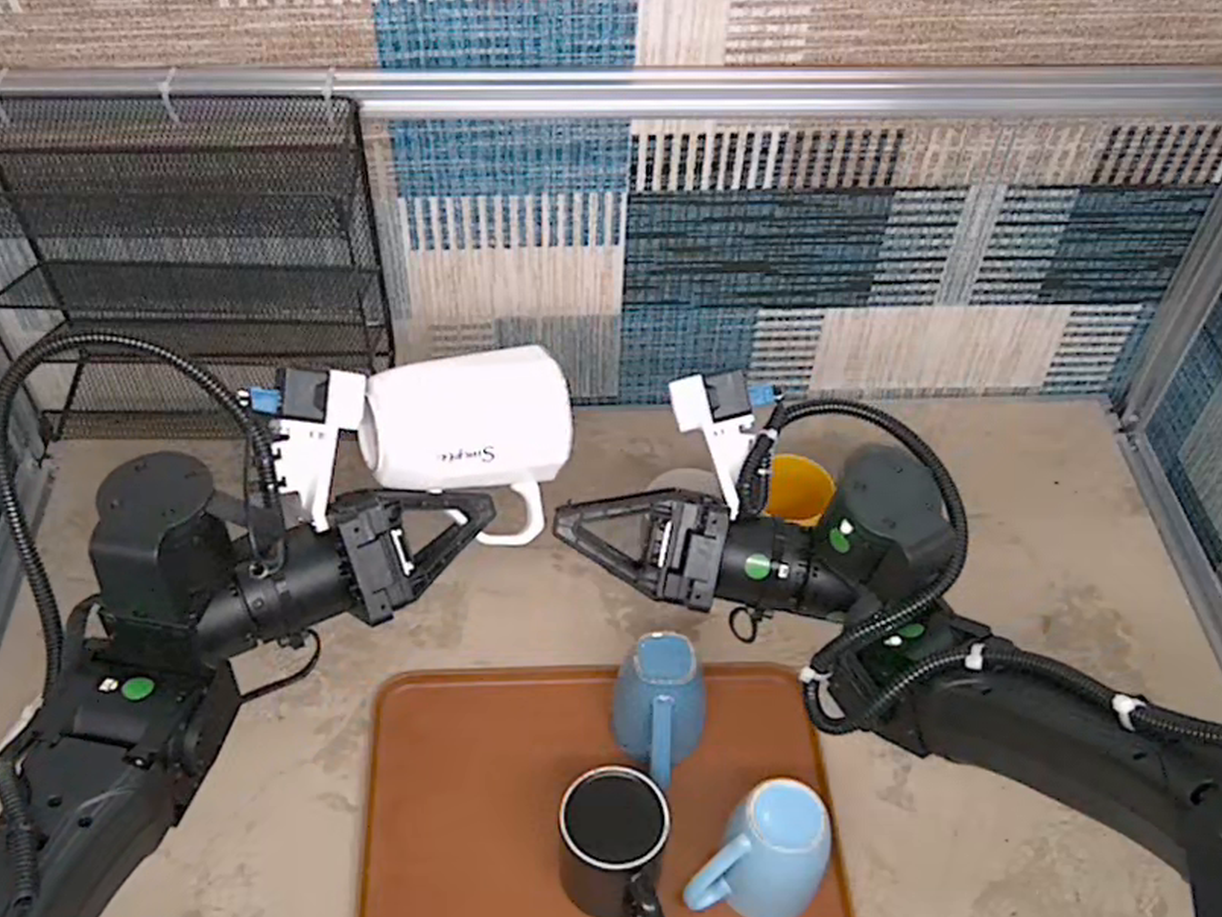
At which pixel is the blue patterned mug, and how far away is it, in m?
(661, 707), 0.911 m
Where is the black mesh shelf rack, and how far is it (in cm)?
(47, 207), 106.7 cm
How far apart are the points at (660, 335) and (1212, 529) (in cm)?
58.7
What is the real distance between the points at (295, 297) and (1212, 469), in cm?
93.6
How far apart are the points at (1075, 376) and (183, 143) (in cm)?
94.5
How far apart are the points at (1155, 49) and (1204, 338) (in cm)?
31.8
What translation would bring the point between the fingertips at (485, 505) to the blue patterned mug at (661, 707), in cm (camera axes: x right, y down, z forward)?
12.9, 15.6, 21.0
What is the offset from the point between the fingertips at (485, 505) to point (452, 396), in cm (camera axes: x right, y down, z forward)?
-1.8, -6.4, -2.6
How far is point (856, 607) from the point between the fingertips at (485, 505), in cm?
22.7
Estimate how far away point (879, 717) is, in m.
0.669
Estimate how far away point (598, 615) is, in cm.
107.4
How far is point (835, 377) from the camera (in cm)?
126.3
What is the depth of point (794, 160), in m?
1.055
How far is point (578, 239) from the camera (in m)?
1.116
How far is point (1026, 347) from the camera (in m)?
1.226
